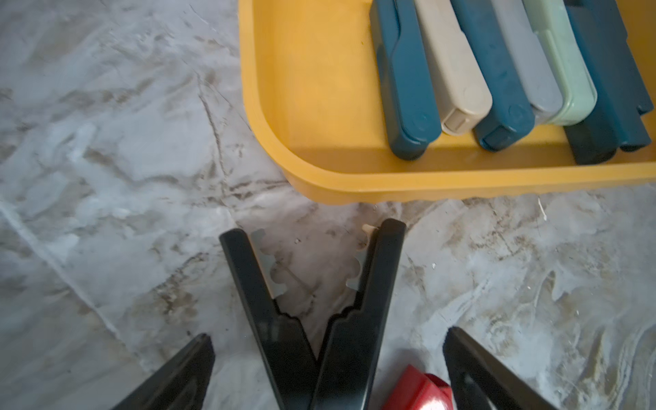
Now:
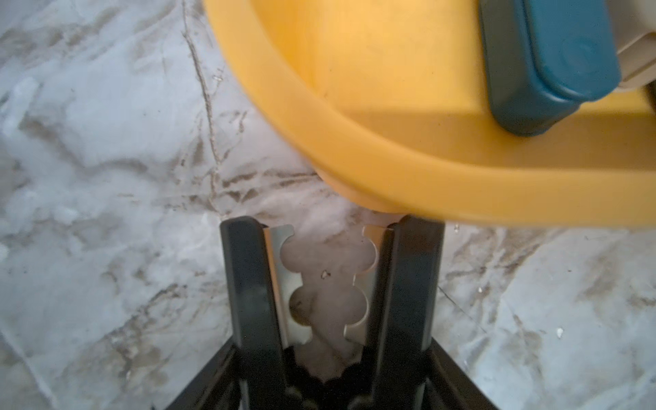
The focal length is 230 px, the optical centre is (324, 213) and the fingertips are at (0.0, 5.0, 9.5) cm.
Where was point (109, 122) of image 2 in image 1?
[149, 152]
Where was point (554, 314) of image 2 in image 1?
[430, 255]
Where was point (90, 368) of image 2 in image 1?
[143, 310]
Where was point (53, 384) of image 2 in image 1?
[117, 323]
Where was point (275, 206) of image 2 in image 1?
[264, 201]
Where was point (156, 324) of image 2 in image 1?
[188, 279]
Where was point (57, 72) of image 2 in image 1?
[110, 119]
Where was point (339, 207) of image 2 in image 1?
[304, 201]
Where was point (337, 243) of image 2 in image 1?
[304, 222]
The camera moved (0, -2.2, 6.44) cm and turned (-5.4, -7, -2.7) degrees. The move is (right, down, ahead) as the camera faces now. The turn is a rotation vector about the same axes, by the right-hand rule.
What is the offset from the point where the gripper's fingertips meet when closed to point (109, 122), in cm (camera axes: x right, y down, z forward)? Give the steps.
Same point in image 1: (149, 152)
Lens distortion: small
With the camera's turn undone = (149, 152) rotated by (5.4, 7, 2.7) degrees = (189, 127)
Shift in x = 189 - 109 = 80 px
Pixels from centre = 189 - 324 = -135 px
Depth = (focal length * move right - pixels from centre * move ahead) / shift = (230 * 0 - (-135) * 6.44) / 80 = (0 - (-869.4)) / 80 = 869.4 / 80 = 10.9 cm
Right of the camera ≈ -10.2 cm
Down from the camera ≈ -4.1 cm
Offset = (right, down, depth) - fingertips = (-10.2, -4.1, 10.9) - (0.0, 5.0, 9.5) = (-10.2, -9.1, 1.4) cm
Would the fingertips close on that exact spot? no
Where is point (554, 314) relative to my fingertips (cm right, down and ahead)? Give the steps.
Same point in image 1: (430, 255)
Lens distortion: small
With the camera's turn undone = (430, 255) rotated by (5.4, 7, 2.7) degrees = (463, 241)
Shift in x = 463 - 554 = -91 px
Pixels from centre = 463 - 324 = 139 px
Depth = (focal length * move right - pixels from centre * move ahead) / shift = (230 * 0 - 139 * 6.44) / (-91) = (0 - 895.16) / (-91) = -895.16 / (-91) = 9.8 cm
Right of the camera ≈ 9.9 cm
Down from the camera ≈ 4.0 cm
Offset = (right, down, depth) - fingertips = (9.9, 4.0, 9.8) - (0.0, 5.0, 9.5) = (9.9, -1.0, 0.3) cm
Would the fingertips close on that exact spot? no
